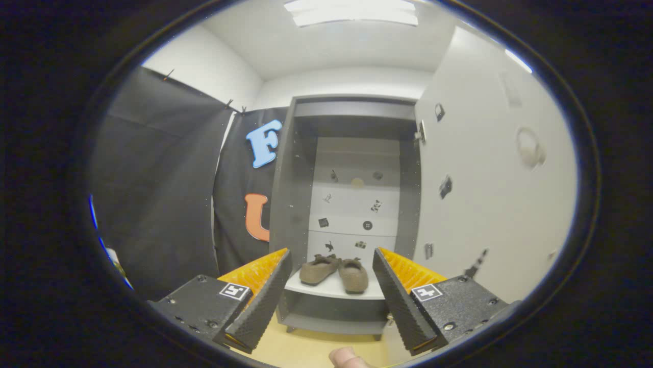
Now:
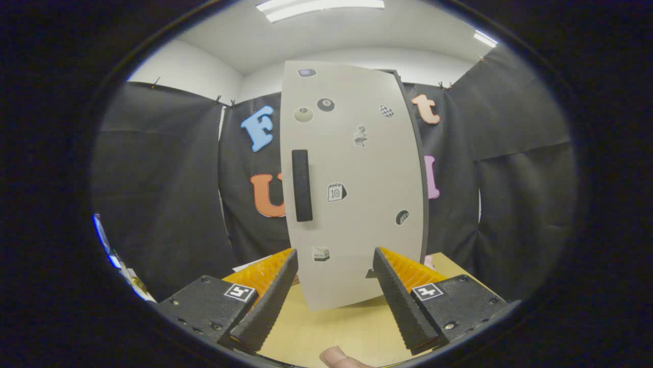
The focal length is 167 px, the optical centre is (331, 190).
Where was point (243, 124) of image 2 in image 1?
[248, 136]
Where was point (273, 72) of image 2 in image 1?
[293, 83]
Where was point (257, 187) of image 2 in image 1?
[251, 206]
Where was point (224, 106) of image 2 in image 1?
[235, 112]
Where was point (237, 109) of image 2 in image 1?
[247, 117]
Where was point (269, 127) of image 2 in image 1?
[274, 144]
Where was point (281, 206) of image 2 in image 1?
[269, 231]
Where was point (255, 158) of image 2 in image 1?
[254, 175]
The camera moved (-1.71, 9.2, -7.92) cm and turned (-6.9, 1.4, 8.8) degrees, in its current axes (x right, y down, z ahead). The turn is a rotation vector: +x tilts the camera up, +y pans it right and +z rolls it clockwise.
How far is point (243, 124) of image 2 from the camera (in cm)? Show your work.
Match in image 1: (248, 136)
Lens distortion: too large to triangulate
Depth ≈ 102.1 cm
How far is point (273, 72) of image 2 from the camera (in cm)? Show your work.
Match in image 1: (293, 83)
Lens distortion: too large to triangulate
Depth ≈ 149.2 cm
